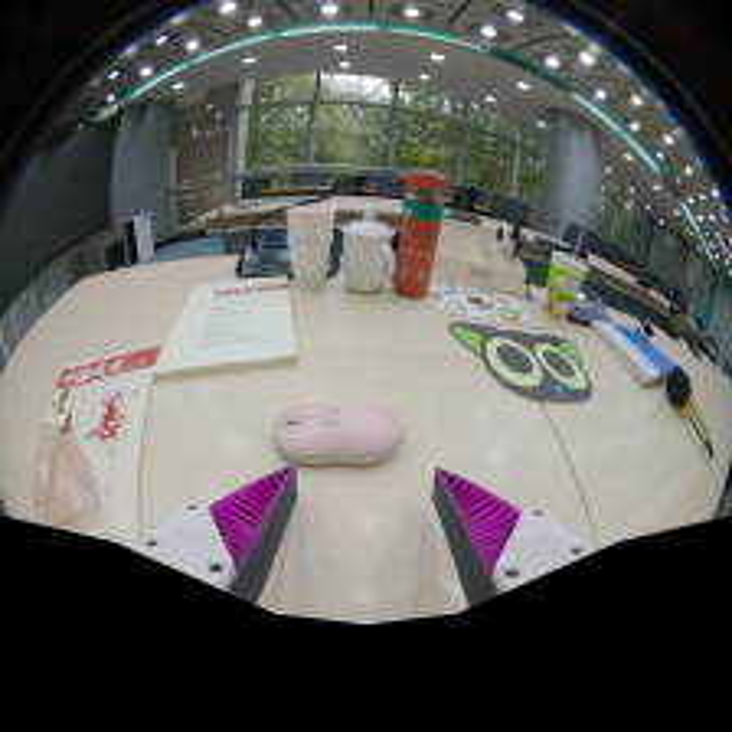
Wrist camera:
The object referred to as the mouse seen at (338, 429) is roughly 10.4 cm long.
